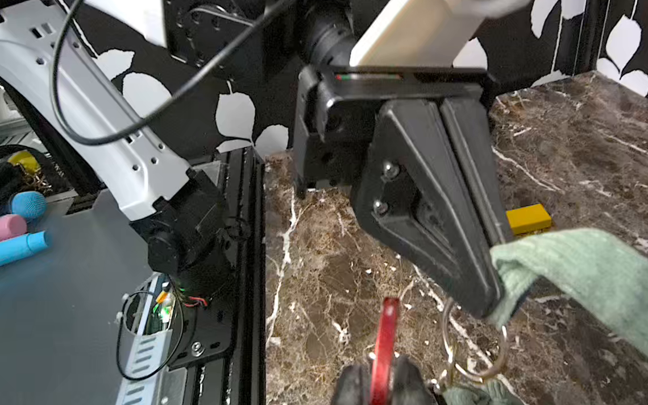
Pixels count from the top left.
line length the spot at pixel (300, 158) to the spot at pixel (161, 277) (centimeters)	43.3
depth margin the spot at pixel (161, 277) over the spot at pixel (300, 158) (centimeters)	37.2
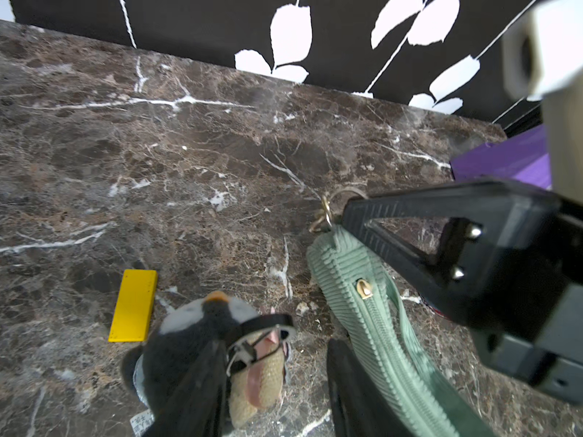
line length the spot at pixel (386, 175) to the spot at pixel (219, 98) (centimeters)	30.3
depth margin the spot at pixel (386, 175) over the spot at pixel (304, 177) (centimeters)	6.4
